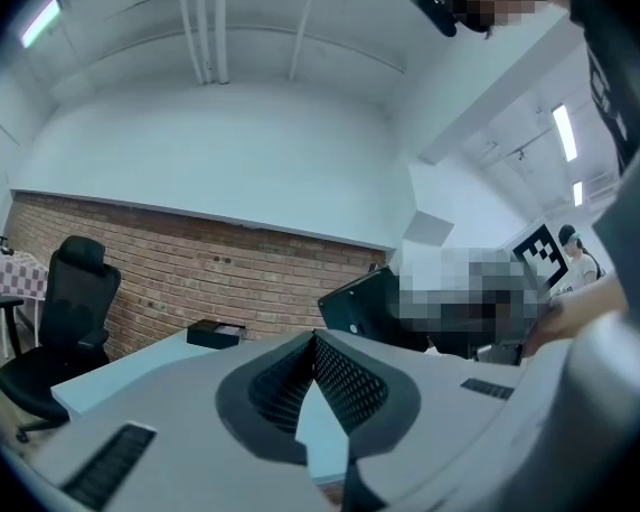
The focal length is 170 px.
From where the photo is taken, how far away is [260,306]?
3.014 feet

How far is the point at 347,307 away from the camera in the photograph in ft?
0.704

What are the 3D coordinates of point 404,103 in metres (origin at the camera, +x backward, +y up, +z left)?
(-1.173, 1.456, -0.832)

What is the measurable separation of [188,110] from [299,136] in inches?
38.03

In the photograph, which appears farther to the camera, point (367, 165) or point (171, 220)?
point (367, 165)

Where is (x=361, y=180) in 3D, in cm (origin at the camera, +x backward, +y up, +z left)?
(-113.0, 53.9, -30.5)

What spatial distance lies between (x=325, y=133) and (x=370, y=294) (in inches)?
54.01

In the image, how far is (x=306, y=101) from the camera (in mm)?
1170

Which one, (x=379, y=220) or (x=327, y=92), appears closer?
(x=379, y=220)

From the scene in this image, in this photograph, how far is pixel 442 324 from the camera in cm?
13.9

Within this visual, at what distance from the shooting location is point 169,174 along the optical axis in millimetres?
756

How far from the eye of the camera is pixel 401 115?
1243 millimetres

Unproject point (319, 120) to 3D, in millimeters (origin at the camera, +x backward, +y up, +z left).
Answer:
(-1155, 1120, -2)

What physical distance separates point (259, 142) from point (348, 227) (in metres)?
0.837

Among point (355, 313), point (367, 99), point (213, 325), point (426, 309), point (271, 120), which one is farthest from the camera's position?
point (367, 99)

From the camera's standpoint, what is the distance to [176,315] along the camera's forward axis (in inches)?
30.21

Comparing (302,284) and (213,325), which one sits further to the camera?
(302,284)

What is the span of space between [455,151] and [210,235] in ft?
9.867

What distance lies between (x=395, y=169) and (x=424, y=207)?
419 mm

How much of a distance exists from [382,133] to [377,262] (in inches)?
48.79

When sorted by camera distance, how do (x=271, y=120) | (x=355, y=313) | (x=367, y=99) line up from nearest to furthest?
1. (x=355, y=313)
2. (x=271, y=120)
3. (x=367, y=99)

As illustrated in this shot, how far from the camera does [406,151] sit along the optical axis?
3.501 ft

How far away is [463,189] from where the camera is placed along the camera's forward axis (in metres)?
1.572
